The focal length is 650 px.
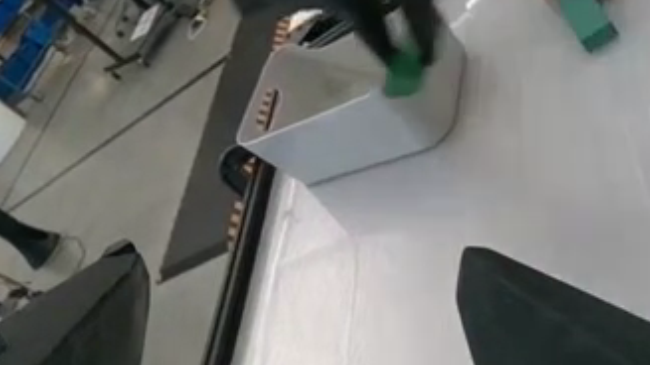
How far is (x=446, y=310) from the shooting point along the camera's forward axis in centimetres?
44.0

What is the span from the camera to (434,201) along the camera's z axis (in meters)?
0.508

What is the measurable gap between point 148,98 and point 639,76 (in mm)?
3952

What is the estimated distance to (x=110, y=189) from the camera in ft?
11.853

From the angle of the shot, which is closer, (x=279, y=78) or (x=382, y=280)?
(x=382, y=280)

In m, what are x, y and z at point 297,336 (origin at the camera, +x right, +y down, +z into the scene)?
(-0.024, 0.123, 0.522)

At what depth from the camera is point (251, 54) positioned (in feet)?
10.799

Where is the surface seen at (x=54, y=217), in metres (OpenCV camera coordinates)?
(-1.750, 0.227, 4.004)

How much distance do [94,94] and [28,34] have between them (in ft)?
3.115

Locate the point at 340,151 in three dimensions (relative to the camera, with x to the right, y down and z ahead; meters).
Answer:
(0.013, -0.027, 0.572)

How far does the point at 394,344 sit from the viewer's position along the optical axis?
0.452 metres

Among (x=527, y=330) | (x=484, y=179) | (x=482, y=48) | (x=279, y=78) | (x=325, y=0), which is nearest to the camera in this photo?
(x=527, y=330)

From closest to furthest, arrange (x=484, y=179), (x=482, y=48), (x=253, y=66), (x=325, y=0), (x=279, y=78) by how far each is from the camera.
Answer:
(x=325, y=0)
(x=484, y=179)
(x=482, y=48)
(x=279, y=78)
(x=253, y=66)

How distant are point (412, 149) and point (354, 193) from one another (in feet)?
0.220

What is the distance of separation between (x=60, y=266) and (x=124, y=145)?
33.87 inches

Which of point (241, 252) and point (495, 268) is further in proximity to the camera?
point (241, 252)

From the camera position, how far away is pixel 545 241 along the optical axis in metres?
0.419

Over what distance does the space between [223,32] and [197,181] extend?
1.321m

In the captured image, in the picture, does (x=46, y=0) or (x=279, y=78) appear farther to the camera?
(x=46, y=0)

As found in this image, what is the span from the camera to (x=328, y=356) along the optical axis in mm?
488

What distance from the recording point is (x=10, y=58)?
17.162 ft

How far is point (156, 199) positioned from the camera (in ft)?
10.139

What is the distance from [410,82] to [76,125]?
4.948m
